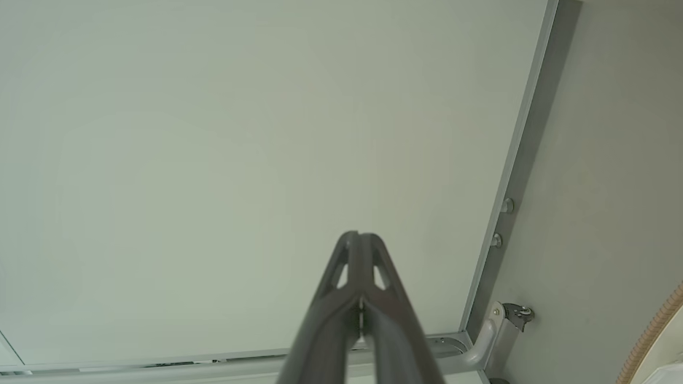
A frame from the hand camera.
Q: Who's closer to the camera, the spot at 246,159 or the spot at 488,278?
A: spot at 246,159
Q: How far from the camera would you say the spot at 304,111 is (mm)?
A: 609
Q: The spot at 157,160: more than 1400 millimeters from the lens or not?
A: No.
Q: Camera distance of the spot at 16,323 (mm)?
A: 710
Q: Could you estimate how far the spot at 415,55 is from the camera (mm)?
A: 604
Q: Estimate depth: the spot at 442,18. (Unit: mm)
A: 583
